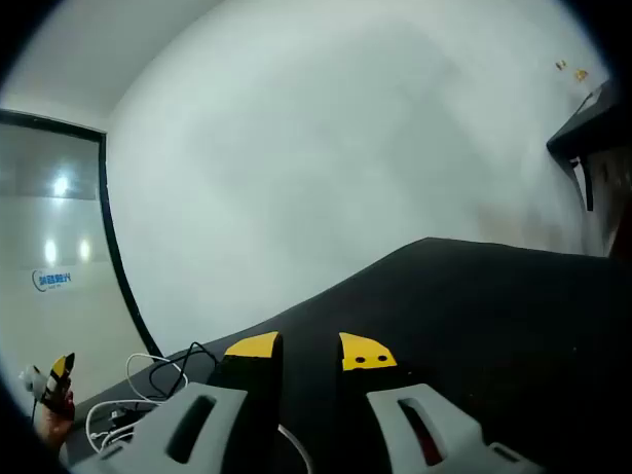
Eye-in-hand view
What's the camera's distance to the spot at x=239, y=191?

It's about 63.4 centimetres away.

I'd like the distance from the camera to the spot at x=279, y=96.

Maybe 60.0 centimetres.

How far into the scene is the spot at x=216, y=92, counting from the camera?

Looks like 65.3 centimetres.

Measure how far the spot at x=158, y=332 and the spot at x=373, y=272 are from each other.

They're about 100.9 centimetres apart.

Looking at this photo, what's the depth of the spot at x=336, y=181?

Roughly 57.5 centimetres from the viewpoint.

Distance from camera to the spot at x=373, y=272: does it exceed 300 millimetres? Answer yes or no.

yes

